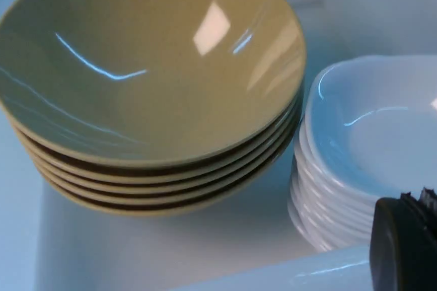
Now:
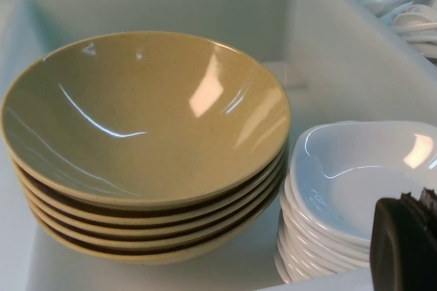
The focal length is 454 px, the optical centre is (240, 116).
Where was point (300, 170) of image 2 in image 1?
[316, 116]
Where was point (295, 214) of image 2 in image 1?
[308, 165]
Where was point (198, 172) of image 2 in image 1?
[205, 115]
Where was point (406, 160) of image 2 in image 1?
[434, 103]
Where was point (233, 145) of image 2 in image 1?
[243, 85]
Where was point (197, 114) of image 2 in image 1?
[202, 52]
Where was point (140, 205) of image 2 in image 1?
[144, 167]
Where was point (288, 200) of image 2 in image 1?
[302, 149]
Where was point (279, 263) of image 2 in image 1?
[292, 209]
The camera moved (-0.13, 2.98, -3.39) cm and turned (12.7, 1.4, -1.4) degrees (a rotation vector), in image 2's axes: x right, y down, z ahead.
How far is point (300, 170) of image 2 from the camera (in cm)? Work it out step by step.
Match in image 1: (316, 116)
Lens distortion: small
Without the rotation = (316, 116) rotated by (-12.7, -1.4, 1.4) degrees = (305, 220)
Disparity in y = 220 - 170 = 50 px
Pixels from centre = 220 - 116 = 104 px
Depth = (focal length * move down - pixels from centre * move ahead) / disparity = (454 * 2.98 - 104 * (-3.39)) / 50 = (1352.92 - (-352.56)) / 50 = 1705.48 / 50 = 34.1 cm
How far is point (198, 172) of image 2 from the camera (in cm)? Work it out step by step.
Match in image 1: (205, 115)
Lens distortion: small
Without the rotation = (205, 115) rotated by (-12.7, -1.4, 1.4) degrees = (192, 216)
Disparity in y = 216 - 172 = 44 px
Pixels from centre = 216 - 116 = 100 px
Depth = (focal length * move down - pixels from centre * move ahead) / disparity = (454 * 2.98 - 100 * (-3.39)) / 44 = (1352.92 - (-339)) / 44 = 1691.92 / 44 = 38.5 cm
